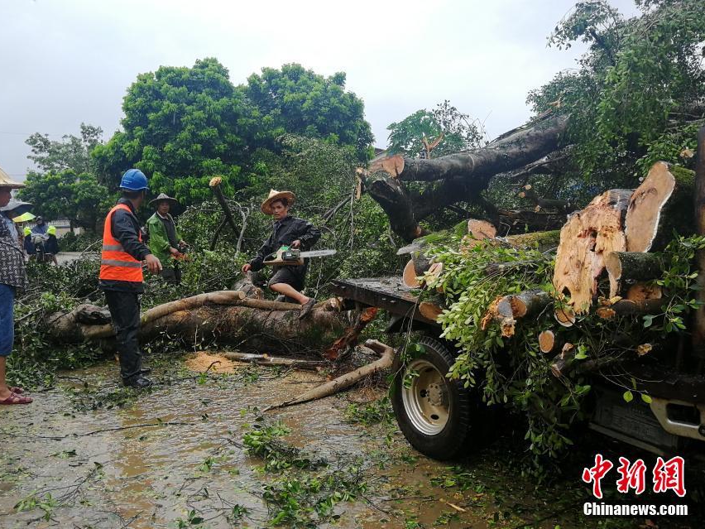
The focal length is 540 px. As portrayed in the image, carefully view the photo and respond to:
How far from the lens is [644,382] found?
237 centimetres

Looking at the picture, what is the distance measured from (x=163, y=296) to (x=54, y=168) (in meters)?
28.8

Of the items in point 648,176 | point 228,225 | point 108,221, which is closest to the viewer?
point 648,176

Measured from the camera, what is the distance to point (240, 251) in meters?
8.99

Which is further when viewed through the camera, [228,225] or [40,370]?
[228,225]

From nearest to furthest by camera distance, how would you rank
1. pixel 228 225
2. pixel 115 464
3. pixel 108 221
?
1. pixel 115 464
2. pixel 108 221
3. pixel 228 225

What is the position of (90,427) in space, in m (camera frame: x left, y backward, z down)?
(1.98, -4.08, 1.23)

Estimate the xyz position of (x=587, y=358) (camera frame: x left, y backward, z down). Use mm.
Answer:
(-1077, -2528, 430)

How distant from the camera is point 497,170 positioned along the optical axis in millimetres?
8134

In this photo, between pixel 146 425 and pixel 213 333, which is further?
pixel 213 333

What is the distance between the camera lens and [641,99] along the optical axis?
243 inches

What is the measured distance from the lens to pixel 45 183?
26.6m

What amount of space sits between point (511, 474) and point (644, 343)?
51.1 inches

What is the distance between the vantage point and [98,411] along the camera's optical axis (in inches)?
176

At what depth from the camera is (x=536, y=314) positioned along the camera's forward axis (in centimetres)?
274

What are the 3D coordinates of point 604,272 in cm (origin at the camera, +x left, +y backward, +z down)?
(-116, -254, 4)

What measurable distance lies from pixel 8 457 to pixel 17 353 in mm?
2768

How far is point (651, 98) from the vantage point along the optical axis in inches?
243

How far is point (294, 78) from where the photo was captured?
935 inches

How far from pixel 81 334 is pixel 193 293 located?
1.69 metres

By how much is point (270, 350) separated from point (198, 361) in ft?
2.71

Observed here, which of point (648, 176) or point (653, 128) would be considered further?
point (653, 128)

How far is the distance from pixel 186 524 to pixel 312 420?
169cm
